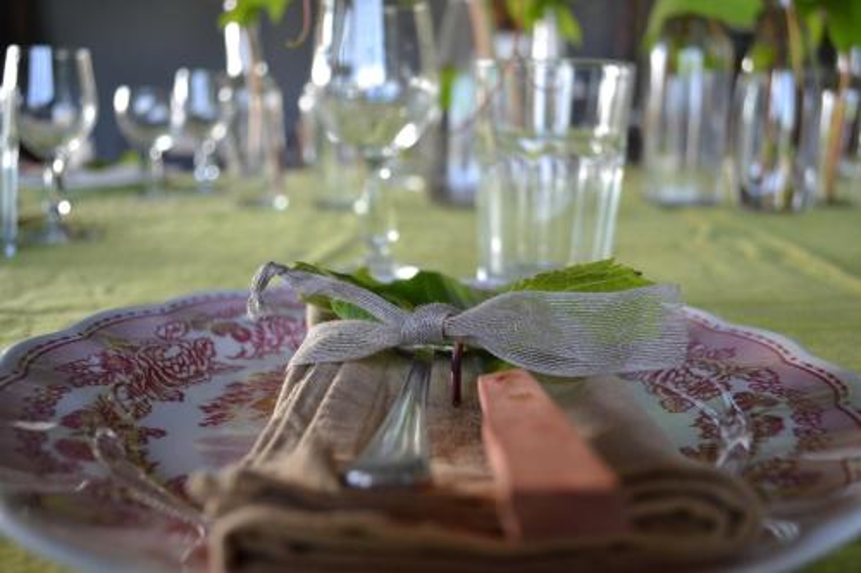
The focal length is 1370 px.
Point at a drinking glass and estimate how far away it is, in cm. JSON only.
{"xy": [550, 162], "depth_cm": 67.5}
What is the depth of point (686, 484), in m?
0.403
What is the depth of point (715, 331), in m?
0.524
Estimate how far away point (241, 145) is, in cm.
98.2
